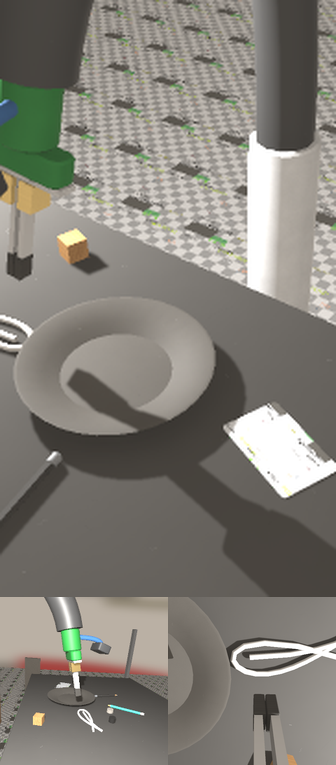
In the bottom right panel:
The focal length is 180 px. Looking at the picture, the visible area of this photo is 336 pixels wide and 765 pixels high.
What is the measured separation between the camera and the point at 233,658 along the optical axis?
0.18 m

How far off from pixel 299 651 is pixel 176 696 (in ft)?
0.45

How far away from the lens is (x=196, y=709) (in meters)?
0.19

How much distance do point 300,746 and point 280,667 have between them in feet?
0.36

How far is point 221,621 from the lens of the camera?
17.9 centimetres

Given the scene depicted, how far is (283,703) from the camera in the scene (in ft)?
0.70

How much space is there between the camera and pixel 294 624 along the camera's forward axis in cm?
18.8

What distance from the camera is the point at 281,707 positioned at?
21.6 centimetres

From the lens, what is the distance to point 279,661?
0.651 ft

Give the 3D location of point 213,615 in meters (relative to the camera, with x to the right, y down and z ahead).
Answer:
(-0.037, -0.063, 0.176)

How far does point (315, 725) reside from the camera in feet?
0.75

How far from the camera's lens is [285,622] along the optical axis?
186 mm

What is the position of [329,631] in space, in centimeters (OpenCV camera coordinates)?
(8.2, -5.3, 19.5)

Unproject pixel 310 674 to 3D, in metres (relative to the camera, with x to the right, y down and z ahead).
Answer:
(0.066, -0.008, 0.207)

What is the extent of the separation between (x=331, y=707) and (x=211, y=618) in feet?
0.57
